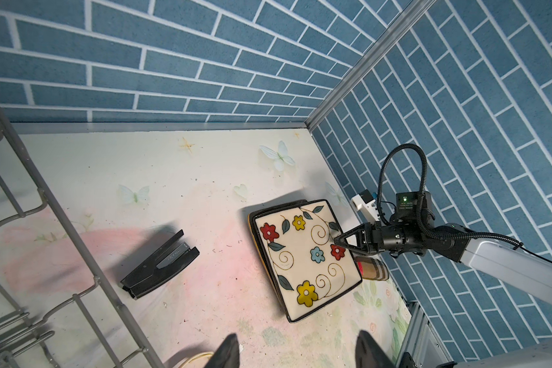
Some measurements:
What direction, left or right, puts the gripper in line with the flowered square plate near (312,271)?
Answer:
Right.
What's the approach distance from the fingertips to the flowered square plate (centimeters)?
Answer:
30.4 centimetres.
